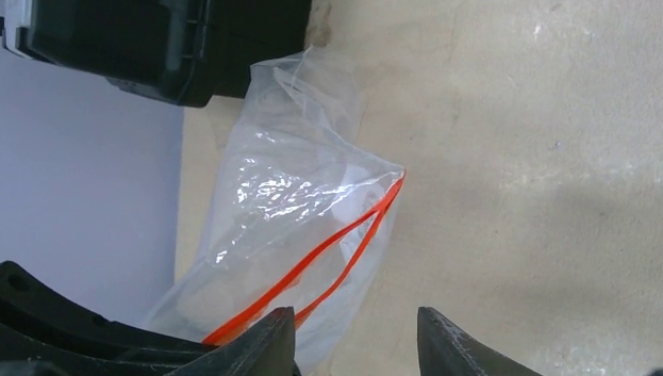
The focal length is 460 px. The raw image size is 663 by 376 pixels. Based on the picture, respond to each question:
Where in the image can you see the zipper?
[377, 224]

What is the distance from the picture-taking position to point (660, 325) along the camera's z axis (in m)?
0.204

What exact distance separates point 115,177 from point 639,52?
1.964 ft

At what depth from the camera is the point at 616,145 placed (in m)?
0.223

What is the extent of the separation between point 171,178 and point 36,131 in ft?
0.553

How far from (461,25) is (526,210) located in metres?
0.129

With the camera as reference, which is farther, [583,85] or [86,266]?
[86,266]

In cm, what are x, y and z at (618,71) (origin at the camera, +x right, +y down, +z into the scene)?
(14.5, -5.8, 22.4)

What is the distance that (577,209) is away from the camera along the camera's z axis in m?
0.236

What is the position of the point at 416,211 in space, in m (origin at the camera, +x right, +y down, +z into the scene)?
(0.060, 0.017, 0.322)

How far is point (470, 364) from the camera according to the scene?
3.41 inches

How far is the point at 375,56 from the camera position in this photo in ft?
1.184

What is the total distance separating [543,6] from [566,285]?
156 millimetres

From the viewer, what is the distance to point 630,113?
0.219 meters

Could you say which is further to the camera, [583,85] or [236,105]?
[236,105]

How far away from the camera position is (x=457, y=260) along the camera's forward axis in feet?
0.968

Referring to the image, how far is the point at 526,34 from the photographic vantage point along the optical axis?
264mm

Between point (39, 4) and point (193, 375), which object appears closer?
point (193, 375)
